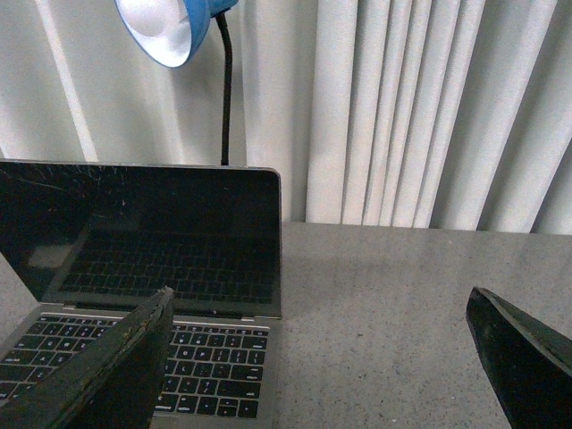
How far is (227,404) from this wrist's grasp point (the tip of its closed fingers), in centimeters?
28.7

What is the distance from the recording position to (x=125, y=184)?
0.306m

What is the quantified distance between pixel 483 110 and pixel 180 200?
462mm

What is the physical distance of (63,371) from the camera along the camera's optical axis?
0.066 meters

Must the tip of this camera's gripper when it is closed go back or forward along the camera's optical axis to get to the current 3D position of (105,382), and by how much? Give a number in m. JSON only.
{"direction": "back", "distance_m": 0.033}

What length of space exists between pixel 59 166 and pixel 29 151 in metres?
0.402

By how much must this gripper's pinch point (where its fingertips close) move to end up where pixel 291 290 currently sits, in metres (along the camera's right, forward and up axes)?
(-0.001, 0.384, -0.074)

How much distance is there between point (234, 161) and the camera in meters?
0.609

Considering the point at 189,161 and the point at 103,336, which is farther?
the point at 189,161

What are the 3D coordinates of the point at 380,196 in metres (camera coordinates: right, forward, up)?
(0.157, 0.595, 0.038)

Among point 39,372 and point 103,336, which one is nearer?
point 103,336

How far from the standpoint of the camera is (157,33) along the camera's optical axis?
14.17 inches

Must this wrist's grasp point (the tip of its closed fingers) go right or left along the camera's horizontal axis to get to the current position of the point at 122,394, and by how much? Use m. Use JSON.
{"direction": "left", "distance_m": 0.042}

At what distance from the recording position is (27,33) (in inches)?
20.91

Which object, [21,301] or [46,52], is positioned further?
[46,52]

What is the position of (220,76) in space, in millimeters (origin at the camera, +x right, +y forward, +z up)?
(-101, 540, 217)

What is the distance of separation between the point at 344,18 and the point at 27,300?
545mm

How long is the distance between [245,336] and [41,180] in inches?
10.07

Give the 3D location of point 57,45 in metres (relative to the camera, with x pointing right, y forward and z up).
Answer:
(-0.315, 0.485, 0.240)

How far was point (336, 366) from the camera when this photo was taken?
0.381 metres

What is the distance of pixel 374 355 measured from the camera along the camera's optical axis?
0.395 m

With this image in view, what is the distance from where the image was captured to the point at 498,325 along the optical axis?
8.8cm

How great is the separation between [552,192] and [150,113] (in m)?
0.687

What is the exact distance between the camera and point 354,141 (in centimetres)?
54.2

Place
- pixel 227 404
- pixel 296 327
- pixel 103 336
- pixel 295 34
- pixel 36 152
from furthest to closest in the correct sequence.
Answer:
pixel 36 152, pixel 295 34, pixel 296 327, pixel 227 404, pixel 103 336

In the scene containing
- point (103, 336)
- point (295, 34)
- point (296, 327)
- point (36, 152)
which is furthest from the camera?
point (36, 152)

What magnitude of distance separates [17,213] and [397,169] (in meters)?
0.493
